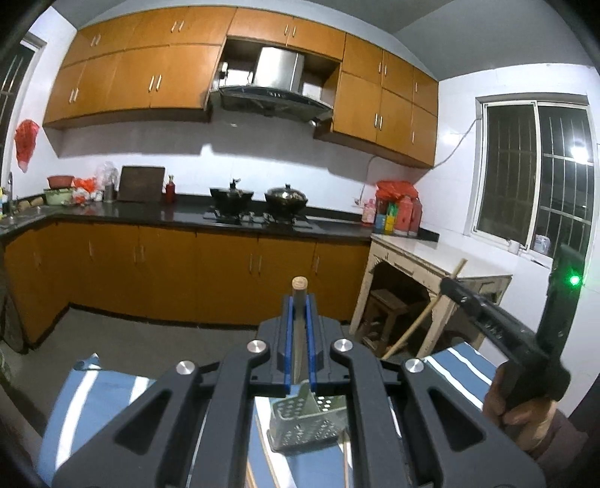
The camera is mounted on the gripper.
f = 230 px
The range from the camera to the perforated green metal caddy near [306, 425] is 0.26 meters.
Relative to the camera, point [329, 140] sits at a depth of 1.87 meters.
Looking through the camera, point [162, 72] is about 1.05 meters away.
